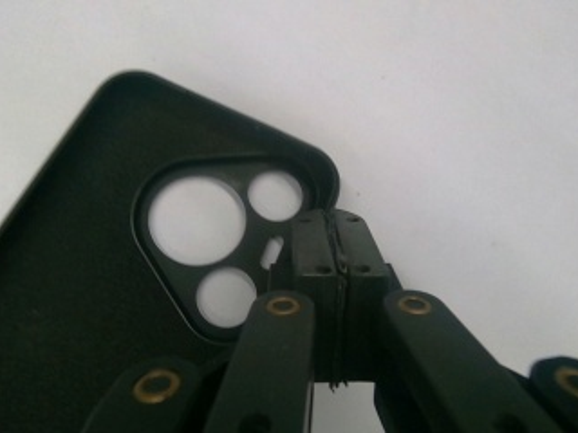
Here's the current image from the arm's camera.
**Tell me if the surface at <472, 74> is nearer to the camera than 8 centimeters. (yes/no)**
No.

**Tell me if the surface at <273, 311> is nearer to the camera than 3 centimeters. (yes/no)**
No.

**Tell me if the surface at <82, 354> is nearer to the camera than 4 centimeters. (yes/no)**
No.

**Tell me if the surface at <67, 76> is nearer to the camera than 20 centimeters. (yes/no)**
Yes.

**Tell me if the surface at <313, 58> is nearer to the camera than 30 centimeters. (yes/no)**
Yes.

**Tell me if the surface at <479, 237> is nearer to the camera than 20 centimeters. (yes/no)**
Yes.

